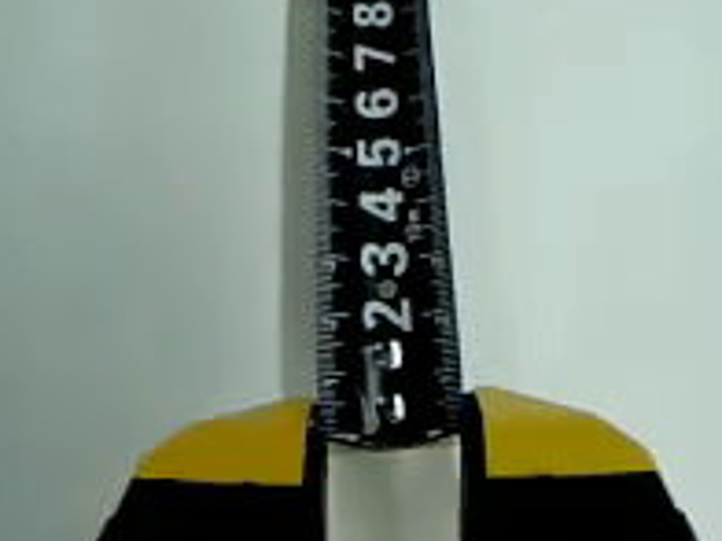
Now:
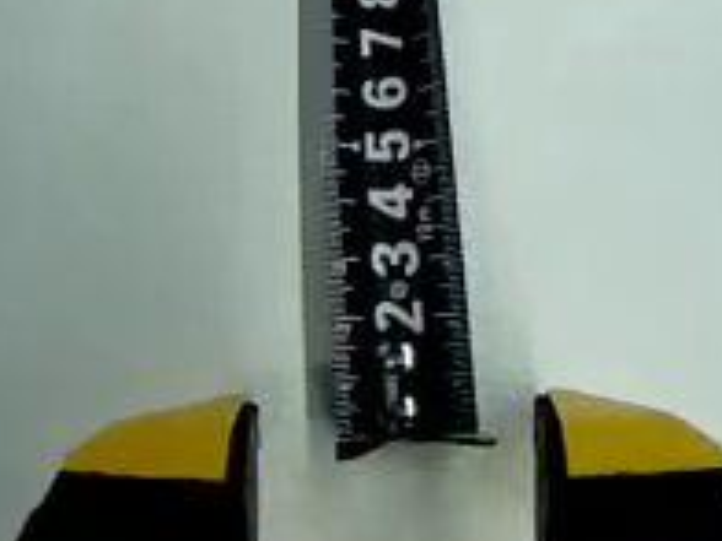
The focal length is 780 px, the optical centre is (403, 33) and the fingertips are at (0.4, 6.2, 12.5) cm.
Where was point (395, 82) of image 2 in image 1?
[387, 94]
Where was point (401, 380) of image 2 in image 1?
[386, 376]
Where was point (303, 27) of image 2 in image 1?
[297, 41]
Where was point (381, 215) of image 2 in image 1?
[371, 217]
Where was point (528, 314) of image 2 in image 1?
[519, 320]
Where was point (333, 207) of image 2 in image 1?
[323, 208]
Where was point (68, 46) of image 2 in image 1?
[93, 98]
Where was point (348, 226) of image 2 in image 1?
[338, 226]
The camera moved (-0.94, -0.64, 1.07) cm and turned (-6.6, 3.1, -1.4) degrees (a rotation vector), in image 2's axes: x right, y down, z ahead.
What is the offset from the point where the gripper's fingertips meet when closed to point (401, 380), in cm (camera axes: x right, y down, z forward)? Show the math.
Same point in image 1: (386, 376)
Lens distortion: too large to triangulate
Depth ≈ 11.8 cm
Right of the camera ≈ 0.0 cm
Down from the camera ≈ 5.6 cm
Offset = (right, down, depth) - fingertips = (0.0, 5.6, 11.8) - (0.4, 6.2, 12.5) = (-0.4, -0.6, -0.7) cm
Between the fingers? yes
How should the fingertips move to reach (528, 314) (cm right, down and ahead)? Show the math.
Same point in image 1: (519, 320)
Lens distortion: too large to triangulate
Depth ≈ 13.6 cm
Right of the camera ≈ 2.3 cm
Down from the camera ≈ 5.2 cm
Offset = (right, down, depth) - fingertips = (2.3, 5.2, 13.6) - (0.4, 6.2, 12.5) = (1.9, -1.0, 1.1) cm
Between the fingers? maybe
